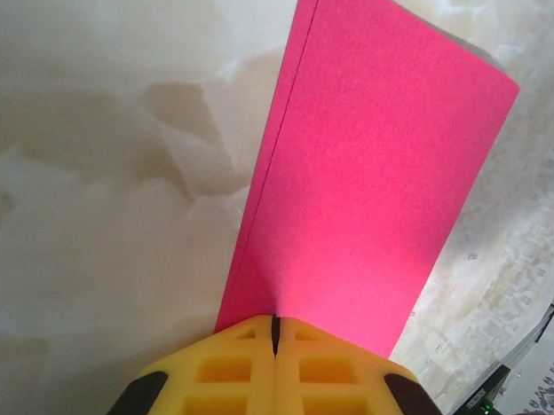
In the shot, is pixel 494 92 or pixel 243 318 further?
pixel 494 92

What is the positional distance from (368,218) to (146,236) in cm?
6.5

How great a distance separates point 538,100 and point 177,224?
0.539 ft

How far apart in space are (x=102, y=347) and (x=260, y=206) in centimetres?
4.1

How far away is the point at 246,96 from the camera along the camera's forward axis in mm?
62

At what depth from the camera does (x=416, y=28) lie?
0.267 ft

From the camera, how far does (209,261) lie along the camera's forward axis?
0.07 metres

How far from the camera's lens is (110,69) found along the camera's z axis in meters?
0.05

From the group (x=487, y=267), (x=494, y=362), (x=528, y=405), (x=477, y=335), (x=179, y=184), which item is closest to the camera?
(x=179, y=184)

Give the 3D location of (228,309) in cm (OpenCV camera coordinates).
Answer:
(-1.1, 2.4, 8.2)

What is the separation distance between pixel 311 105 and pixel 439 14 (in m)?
0.04

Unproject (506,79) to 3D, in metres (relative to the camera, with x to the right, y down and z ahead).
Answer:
(0.079, -0.044, 0.120)

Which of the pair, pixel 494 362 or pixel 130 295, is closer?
pixel 130 295

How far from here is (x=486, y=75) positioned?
110 mm

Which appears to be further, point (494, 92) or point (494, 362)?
point (494, 362)

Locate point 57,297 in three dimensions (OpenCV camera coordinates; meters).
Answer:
(-0.035, 0.015, 0.055)

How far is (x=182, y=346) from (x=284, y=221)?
1.43 inches

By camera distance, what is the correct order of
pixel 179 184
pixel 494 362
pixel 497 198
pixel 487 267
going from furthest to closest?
pixel 494 362 → pixel 487 267 → pixel 497 198 → pixel 179 184

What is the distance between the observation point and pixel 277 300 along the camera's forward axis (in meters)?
0.09

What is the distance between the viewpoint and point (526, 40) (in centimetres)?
12.0

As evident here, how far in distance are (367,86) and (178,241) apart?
0.05m

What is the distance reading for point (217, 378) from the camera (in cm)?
7.2

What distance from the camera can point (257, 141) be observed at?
6.7 cm
